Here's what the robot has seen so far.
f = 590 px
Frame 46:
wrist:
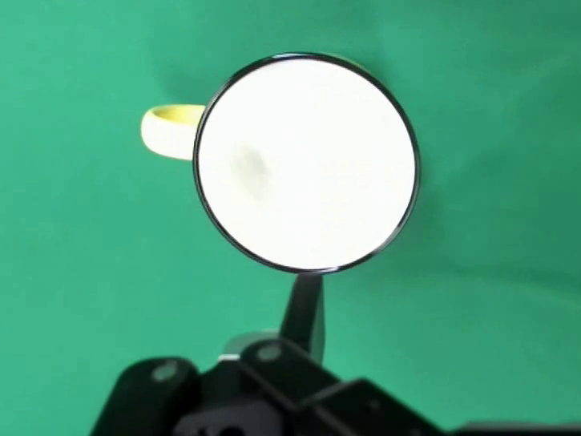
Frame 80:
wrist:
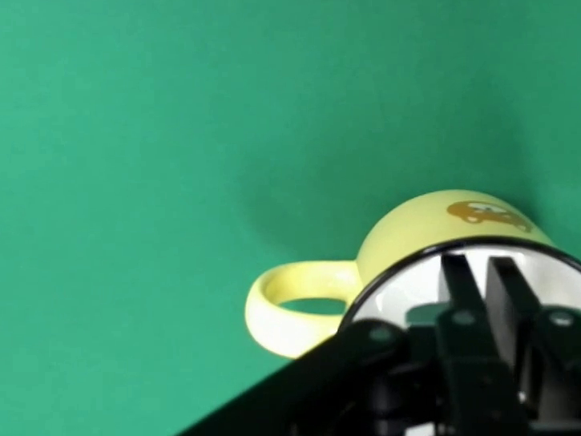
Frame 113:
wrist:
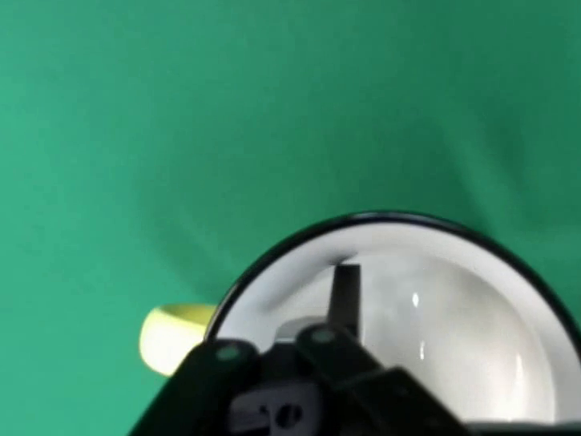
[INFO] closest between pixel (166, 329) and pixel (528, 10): pixel (528, 10)
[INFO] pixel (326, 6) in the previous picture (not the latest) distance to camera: 232 mm
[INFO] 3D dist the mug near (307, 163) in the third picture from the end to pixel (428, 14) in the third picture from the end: 117 mm
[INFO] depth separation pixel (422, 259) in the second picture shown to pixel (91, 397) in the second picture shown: 132 mm
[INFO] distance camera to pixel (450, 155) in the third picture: 206 mm
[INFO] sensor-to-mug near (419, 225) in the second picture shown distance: 195 mm
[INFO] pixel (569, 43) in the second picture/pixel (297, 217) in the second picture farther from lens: pixel (297, 217) in the second picture
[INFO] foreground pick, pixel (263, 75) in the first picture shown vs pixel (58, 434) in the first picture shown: pixel (263, 75) in the first picture shown
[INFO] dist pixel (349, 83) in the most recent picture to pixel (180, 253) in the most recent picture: 88 mm
